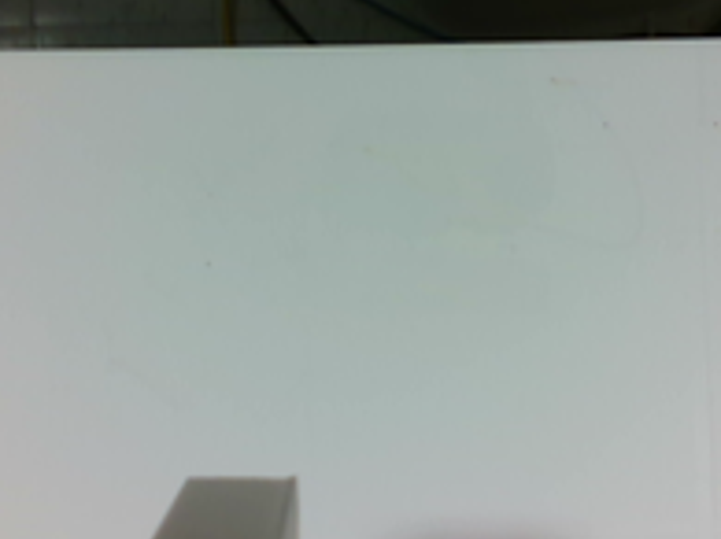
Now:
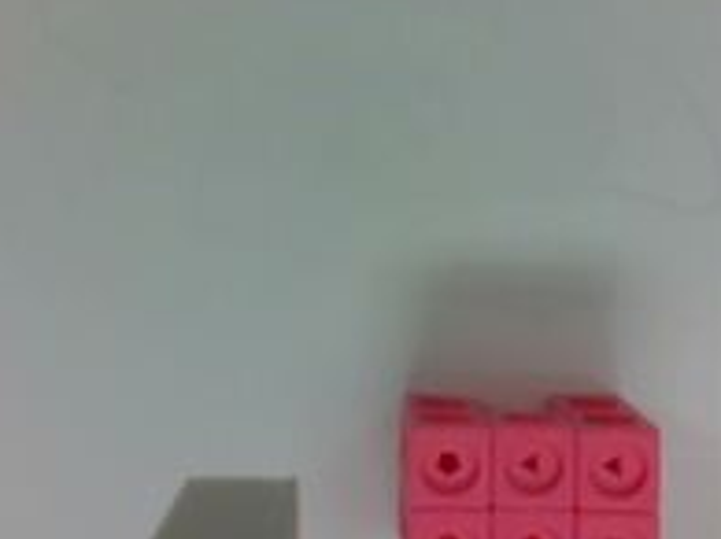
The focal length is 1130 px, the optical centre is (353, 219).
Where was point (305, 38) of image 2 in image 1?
[310, 361]
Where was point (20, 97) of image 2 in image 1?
[89, 411]
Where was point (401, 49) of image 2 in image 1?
[384, 368]
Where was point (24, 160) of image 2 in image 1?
[92, 460]
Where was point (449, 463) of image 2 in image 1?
out of view
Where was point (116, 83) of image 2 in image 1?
[164, 398]
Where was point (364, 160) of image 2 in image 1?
[357, 455]
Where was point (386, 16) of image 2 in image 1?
[372, 343]
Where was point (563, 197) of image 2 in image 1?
[512, 481]
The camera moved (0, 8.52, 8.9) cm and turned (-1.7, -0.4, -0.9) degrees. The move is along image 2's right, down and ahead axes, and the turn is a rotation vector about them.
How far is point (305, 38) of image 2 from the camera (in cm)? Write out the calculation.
Same point in image 1: (310, 361)
Lens distortion: small
Without the rotation = (310, 361) rotated by (1.7, 0.4, 0.9) degrees = (316, 326)
Parallax in y = 326 - 38 = 288 px
Pixels from centre = 326 - 219 = 107 px
Depth = (focal length * move down - pixels from centre * move ahead) / parallax = (1130 * 8.52 - 107 * 8.9) / 288 = (9627.6 - 952.3) / 288 = 8675.3 / 288 = 30.1 cm
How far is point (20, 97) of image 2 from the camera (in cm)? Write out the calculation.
Same point in image 1: (89, 411)
Lens distortion: small
Without the rotation = (89, 411) rotated by (1.7, 0.4, 0.9) degrees = (96, 372)
Parallax in y = 372 - 97 = 275 px
Pixels from centre = 372 - 219 = 153 px
Depth = (focal length * move down - pixels from centre * move ahead) / parallax = (1130 * 8.52 - 153 * 8.9) / 275 = (9627.6 - 1361.7) / 275 = 8265.9 / 275 = 30.1 cm
